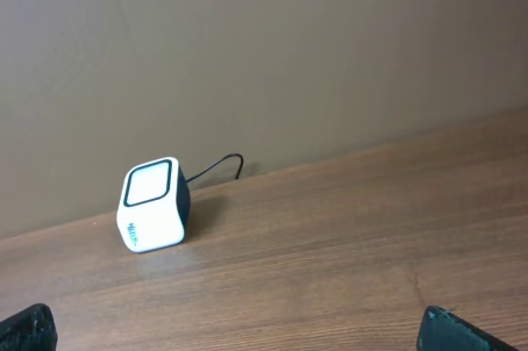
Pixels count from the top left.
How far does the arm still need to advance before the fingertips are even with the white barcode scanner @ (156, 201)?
~14.9 in
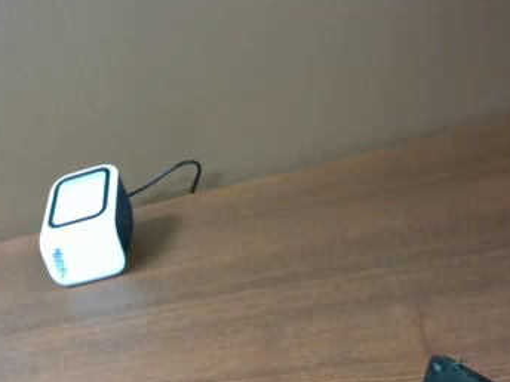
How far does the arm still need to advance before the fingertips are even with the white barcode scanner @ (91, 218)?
~15.2 in
